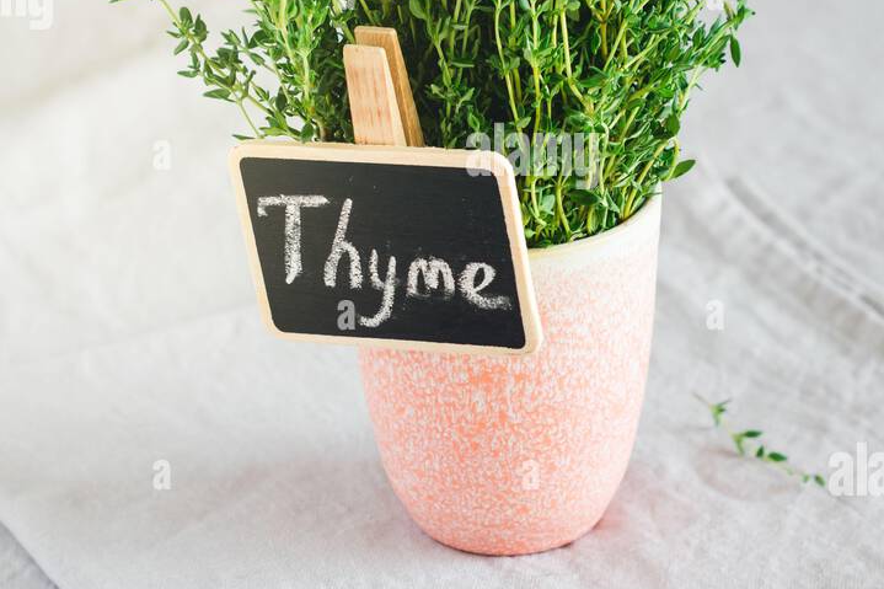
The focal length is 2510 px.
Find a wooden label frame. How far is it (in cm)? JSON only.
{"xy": [397, 160], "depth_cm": 76.9}
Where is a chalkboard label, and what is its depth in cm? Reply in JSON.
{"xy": [386, 245], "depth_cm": 78.4}
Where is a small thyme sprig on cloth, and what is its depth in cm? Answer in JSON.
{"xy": [757, 445], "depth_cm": 91.0}
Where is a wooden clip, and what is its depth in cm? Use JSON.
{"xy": [397, 78], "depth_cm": 77.3}
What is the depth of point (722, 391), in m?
0.952
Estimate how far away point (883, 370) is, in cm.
96.0
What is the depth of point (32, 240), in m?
1.135
